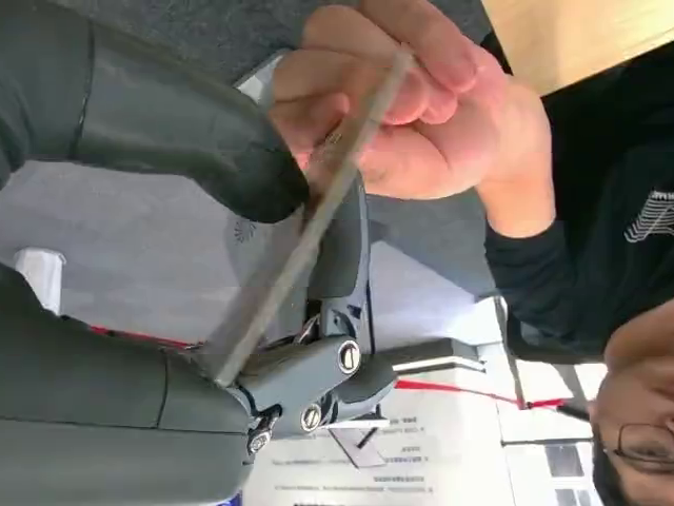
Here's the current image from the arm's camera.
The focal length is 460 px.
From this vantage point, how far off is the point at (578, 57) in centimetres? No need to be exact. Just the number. 47
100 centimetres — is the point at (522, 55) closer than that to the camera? Yep
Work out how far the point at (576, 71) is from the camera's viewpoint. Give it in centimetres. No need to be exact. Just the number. 48
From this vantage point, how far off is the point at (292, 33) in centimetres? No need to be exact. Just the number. 121
